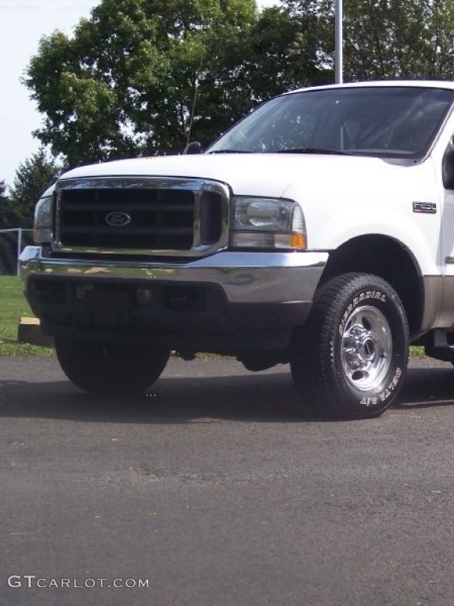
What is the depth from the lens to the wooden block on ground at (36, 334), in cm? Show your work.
Edge pixels: (17, 339), (52, 339)
Real size across the view ≈ 35.6 cm
Apparent size = 52 - 17 = 35 px
Focal length ≈ 1220 px
Distance = focal length × real size / apparent size = 1220 × 35.6 / 35 = 1240.9 cm
